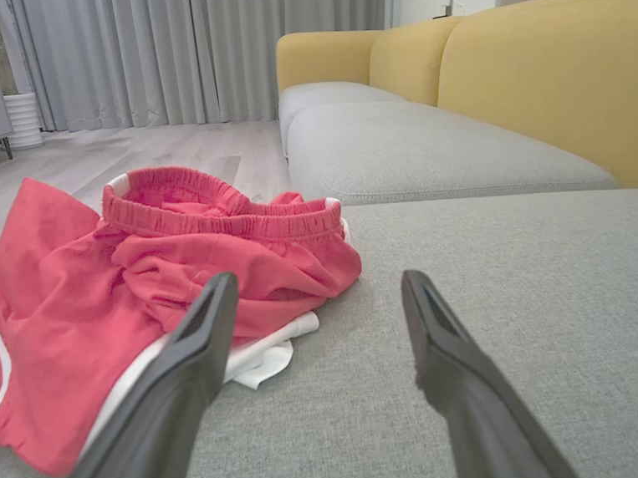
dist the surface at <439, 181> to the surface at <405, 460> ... 0.561 m
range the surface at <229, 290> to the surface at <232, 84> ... 3.880 m
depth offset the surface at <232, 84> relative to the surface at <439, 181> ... 2.961 m
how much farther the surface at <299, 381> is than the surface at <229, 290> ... 0.131 m
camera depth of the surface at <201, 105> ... 3.686 m
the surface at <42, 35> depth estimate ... 3.320 m
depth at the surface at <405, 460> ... 0.185 m
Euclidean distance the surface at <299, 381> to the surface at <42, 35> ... 4.214 m
